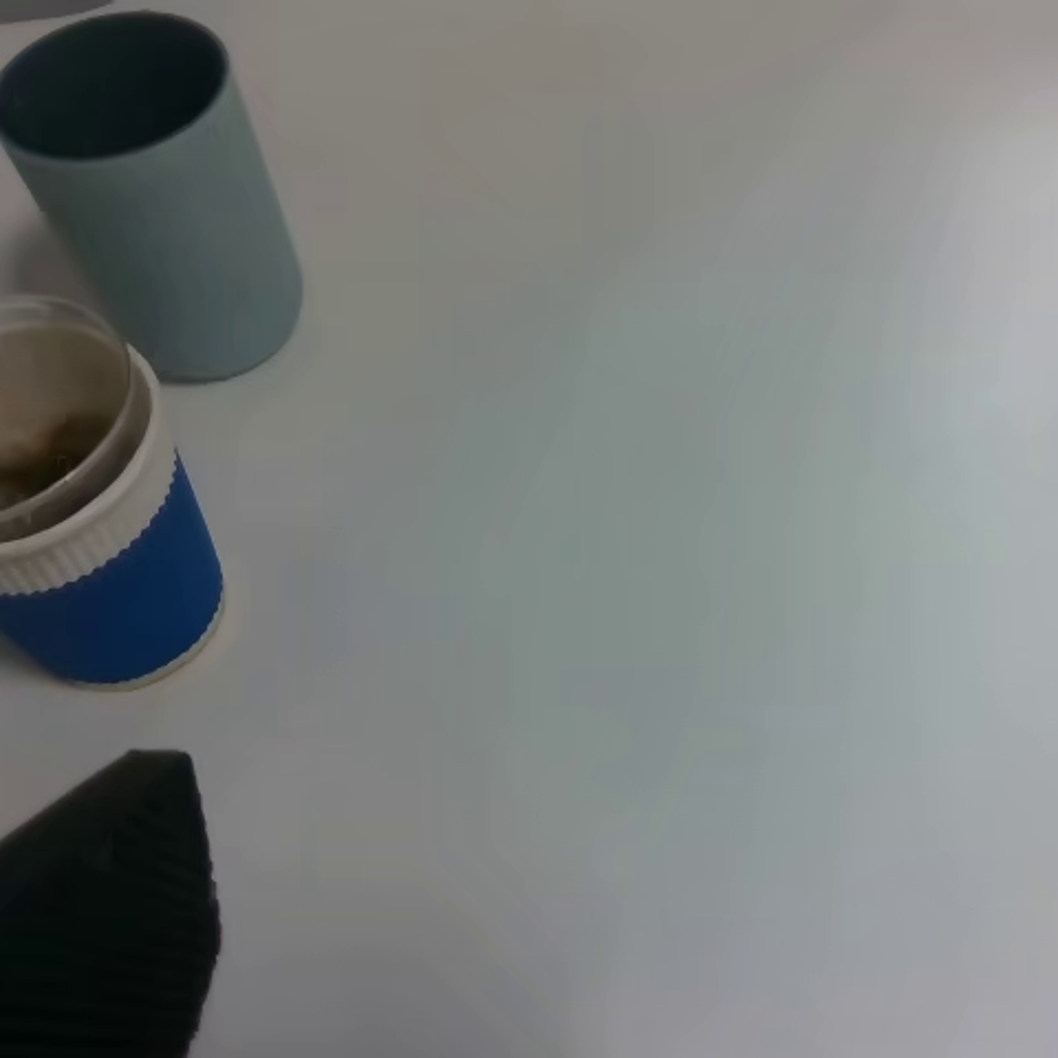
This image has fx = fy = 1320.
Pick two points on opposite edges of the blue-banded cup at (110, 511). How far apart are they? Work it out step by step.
True size ≈ 9.8 cm
Opposite edges: (110, 331), (110, 684)
Size in the image = 684 - 331 = 353 px
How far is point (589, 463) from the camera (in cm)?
43.0
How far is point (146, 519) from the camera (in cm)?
33.8
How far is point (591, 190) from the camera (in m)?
0.515
